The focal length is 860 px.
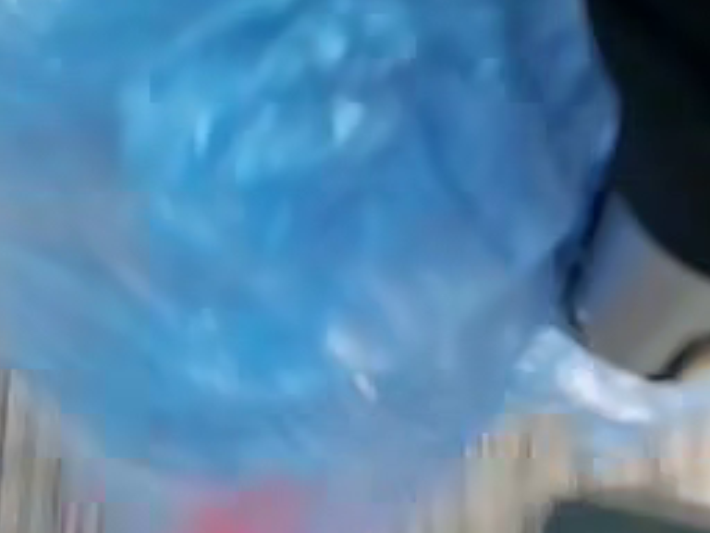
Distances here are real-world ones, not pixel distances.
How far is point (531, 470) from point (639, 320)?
2.921ft

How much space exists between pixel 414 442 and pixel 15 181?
0.062 m

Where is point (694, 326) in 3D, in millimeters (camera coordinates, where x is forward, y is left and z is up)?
(90, -37, -7)

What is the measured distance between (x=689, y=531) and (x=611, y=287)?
2.976 feet

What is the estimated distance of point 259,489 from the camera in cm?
11.7

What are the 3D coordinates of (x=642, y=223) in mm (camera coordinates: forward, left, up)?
(81, -28, 4)

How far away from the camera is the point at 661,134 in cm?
6.5

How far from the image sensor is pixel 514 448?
3.034ft

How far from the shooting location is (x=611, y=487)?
103.3 centimetres

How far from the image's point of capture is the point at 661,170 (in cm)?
6.9

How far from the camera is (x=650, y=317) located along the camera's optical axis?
94mm

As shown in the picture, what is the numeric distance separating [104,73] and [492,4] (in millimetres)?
48

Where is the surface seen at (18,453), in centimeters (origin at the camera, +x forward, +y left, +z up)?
(65.5, 22.1, -12.4)

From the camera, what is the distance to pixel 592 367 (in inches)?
4.49

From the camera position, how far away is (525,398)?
125 mm

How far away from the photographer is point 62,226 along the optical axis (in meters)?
0.118
